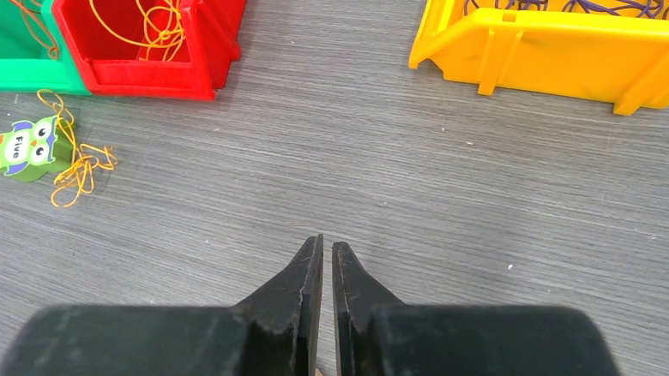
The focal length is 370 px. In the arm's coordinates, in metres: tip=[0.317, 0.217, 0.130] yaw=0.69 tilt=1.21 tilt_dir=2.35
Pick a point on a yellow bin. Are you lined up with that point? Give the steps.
Yellow bin: pixel (551, 51)
Going straight down, the gripper lands at: (365, 282)
Gap right in the image ~ 0.120 m
Gap up in the image ~ 0.124 m
Image right, in the arm's axes = (cos(yaw), sin(yaw)) = (cos(0.69), sin(0.69)) = (0.771, 0.637)
Image up, in the arm's axes = (-sin(yaw), cos(yaw)) = (-0.637, 0.771)
Move = gap right * image right + gap up * image up = 0.120 * (0.771, 0.637) + 0.124 * (-0.637, 0.771) = (0.014, 0.172) m
New position = tip + move = (0.317, 0.217) + (0.014, 0.172) = (0.331, 0.389) m
Distance to move = sqrt(0.014**2 + 0.172**2) = 0.173 m
Lined up (within 0.02 m)? 0.173 >= 0.02, so no
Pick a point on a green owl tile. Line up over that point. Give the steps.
Green owl tile: pixel (23, 147)
Going straight down, the gripper lands at: (365, 282)
Gap right in the image ~ -0.303 m
Gap up in the image ~ 0.120 m
Image right, in the arm's axes = (cos(yaw), sin(yaw)) = (cos(0.69), sin(0.69)) = (0.771, 0.637)
Image up, in the arm's axes = (-sin(yaw), cos(yaw)) = (-0.637, 0.771)
Move = gap right * image right + gap up * image up = -0.303 * (0.771, 0.637) + 0.120 * (-0.637, 0.771) = (-0.310, -0.100) m
New position = tip + move = (0.317, 0.217) + (-0.310, -0.100) = (0.007, 0.117) m
Distance to move = sqrt((-0.310)**2 + (-0.100)**2) = 0.326 m
Already lined up (within 0.02 m)? 0.326 >= 0.02, so no
